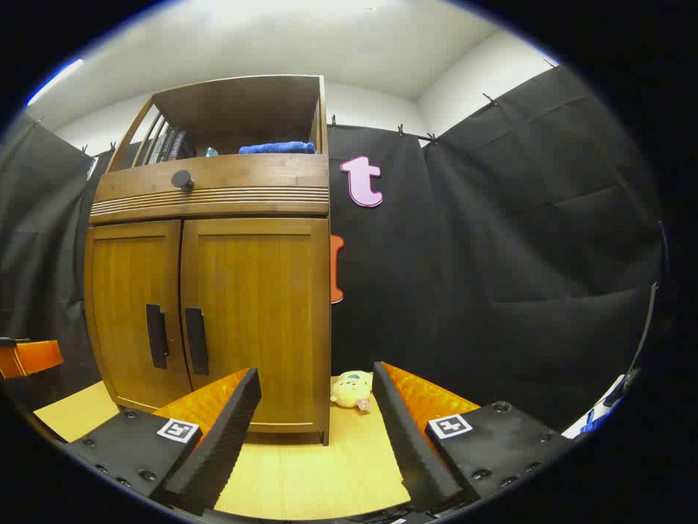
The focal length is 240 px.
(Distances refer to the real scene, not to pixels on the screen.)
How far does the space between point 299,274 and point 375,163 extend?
101.3 centimetres

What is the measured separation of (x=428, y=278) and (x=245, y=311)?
0.980 m

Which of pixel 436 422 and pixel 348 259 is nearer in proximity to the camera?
pixel 436 422

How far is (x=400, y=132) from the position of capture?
1.254 m

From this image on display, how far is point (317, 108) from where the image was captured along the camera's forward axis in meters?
0.591

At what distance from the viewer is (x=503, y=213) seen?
0.876 m

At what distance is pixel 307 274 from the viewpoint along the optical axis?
0.426 metres

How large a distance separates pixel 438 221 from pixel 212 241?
113.4 centimetres

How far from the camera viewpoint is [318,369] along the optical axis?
0.422 meters

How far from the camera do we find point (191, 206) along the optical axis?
0.377 metres

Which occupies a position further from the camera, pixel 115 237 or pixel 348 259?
pixel 348 259

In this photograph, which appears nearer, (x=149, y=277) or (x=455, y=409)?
(x=455, y=409)

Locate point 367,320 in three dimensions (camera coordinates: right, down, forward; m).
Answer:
(0.091, 0.314, 1.087)

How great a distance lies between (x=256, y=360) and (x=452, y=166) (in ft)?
4.366

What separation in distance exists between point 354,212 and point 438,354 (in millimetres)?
930

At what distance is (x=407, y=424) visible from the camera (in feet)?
0.247

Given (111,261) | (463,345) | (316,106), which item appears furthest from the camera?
(463,345)

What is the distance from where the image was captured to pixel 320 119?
52.7cm

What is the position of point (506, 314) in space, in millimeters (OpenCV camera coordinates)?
(682, 242, 819)

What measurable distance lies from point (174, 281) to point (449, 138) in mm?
1478

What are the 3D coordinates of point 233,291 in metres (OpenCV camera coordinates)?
(-0.210, 0.062, 0.390)

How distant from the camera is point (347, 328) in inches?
41.82

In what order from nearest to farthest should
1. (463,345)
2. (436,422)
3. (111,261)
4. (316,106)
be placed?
(436,422), (111,261), (316,106), (463,345)
